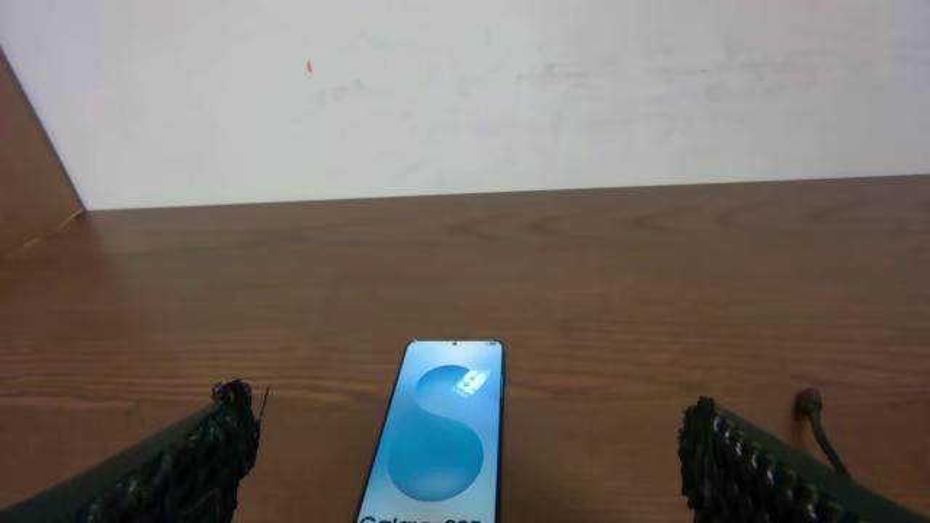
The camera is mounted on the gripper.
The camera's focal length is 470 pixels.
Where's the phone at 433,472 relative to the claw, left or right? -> left
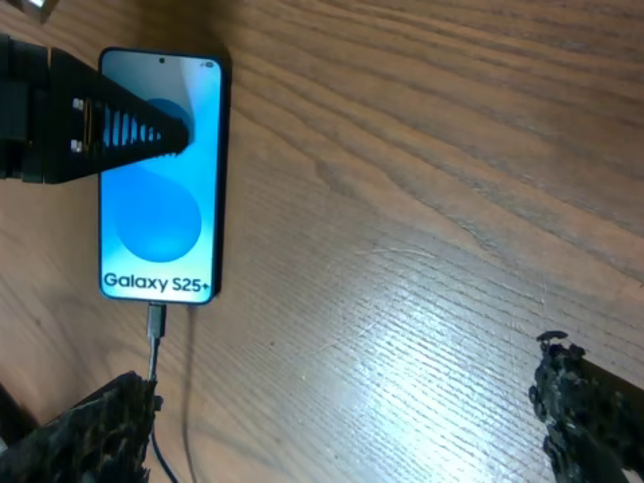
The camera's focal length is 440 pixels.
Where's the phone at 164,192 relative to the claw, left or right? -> left
